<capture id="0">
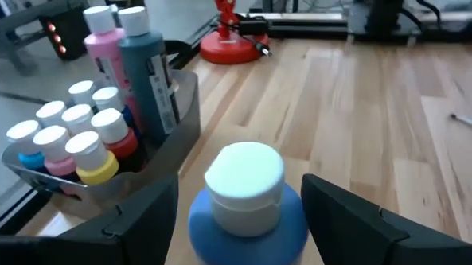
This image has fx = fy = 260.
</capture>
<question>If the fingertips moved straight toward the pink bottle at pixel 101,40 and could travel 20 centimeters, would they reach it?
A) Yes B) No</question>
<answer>B</answer>
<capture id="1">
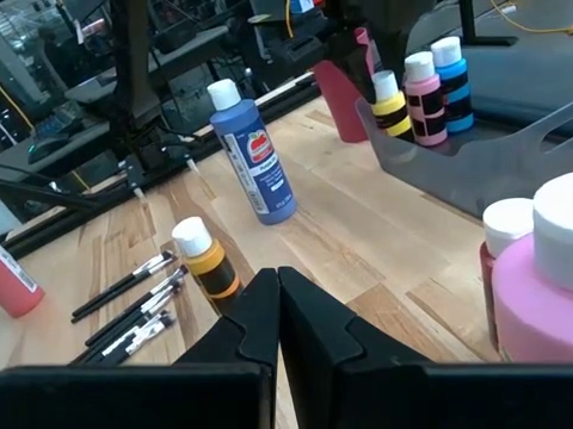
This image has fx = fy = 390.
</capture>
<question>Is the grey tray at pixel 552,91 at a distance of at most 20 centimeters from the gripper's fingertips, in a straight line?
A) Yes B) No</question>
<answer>B</answer>
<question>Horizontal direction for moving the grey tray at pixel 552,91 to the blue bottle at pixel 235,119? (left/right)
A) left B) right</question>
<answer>A</answer>
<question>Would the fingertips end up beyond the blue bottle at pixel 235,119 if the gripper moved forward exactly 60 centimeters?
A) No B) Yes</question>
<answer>B</answer>
